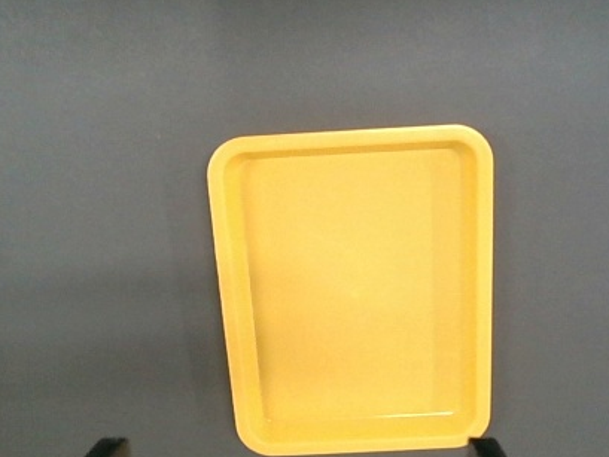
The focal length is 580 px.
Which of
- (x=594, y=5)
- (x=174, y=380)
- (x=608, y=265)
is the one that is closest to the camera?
(x=594, y=5)

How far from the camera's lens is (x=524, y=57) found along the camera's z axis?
53.2 centimetres

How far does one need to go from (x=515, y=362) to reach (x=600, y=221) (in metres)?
0.17

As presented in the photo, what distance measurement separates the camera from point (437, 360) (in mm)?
598

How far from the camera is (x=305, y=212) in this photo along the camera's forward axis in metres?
0.57

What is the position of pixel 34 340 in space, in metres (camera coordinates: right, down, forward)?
(-0.289, 0.121, 0.622)

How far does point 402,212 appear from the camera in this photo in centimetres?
56.8

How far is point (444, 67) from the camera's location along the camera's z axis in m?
0.54

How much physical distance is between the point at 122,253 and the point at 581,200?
18.21 inches

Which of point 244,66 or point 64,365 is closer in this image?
point 244,66

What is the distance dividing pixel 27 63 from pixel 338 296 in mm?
376

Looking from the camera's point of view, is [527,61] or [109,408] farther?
[109,408]

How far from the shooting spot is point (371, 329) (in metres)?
0.59

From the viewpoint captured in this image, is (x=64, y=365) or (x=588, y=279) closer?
(x=588, y=279)

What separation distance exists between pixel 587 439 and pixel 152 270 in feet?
1.65

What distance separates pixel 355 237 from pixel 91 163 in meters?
0.27

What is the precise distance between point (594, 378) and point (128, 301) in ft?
1.64

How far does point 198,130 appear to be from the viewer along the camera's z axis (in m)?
0.56

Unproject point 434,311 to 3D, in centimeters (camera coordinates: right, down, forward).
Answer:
(13.4, 8.6, 58.7)

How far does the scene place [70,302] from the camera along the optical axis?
610 mm

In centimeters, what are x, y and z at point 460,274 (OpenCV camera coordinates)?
(15.8, 4.7, 57.7)

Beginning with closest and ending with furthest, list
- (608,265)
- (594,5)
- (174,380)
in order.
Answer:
(594,5)
(608,265)
(174,380)

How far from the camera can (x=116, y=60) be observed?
0.56 m
